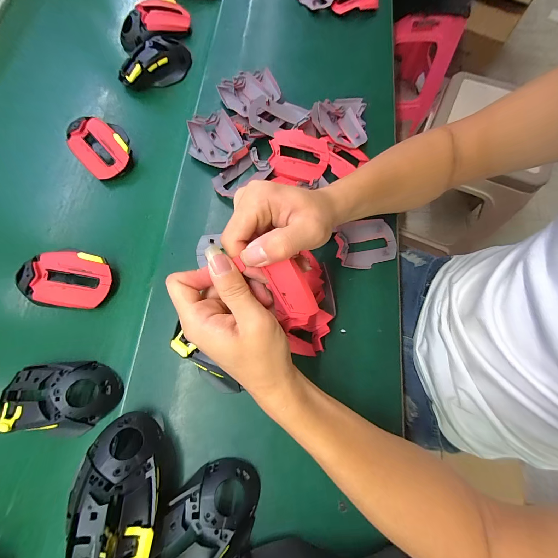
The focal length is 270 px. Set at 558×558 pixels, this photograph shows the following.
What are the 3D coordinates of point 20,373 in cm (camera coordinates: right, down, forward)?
(-27.7, 10.2, 28.4)

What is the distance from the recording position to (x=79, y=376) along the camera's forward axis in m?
0.275

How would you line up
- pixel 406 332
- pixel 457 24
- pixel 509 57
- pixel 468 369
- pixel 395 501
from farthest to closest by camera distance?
pixel 509 57 > pixel 457 24 > pixel 406 332 > pixel 468 369 > pixel 395 501

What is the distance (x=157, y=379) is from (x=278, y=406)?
16.1 centimetres

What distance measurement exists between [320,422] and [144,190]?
1.186ft

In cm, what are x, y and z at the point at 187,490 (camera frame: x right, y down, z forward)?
(-8.5, 19.6, 24.6)

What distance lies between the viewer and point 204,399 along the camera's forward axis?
287 millimetres

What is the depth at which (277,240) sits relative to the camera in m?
0.183

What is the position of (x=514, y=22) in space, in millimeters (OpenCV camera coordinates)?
(982, -1071, 1124)

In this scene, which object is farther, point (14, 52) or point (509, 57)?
point (509, 57)

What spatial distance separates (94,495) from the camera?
0.707 ft

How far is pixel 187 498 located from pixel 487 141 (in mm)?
457

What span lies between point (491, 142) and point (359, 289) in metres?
0.203

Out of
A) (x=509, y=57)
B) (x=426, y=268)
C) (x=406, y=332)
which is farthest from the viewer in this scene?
(x=509, y=57)

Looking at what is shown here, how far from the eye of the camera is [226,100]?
1.295 feet

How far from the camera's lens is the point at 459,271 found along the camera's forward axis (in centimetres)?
39.6

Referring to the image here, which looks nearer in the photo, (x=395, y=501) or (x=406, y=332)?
(x=395, y=501)

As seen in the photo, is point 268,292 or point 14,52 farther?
point 14,52

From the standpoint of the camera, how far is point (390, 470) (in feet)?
0.674

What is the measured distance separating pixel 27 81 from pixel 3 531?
66.1cm

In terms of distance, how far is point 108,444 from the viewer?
234 millimetres

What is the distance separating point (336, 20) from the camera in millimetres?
456

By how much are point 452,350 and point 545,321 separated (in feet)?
0.340
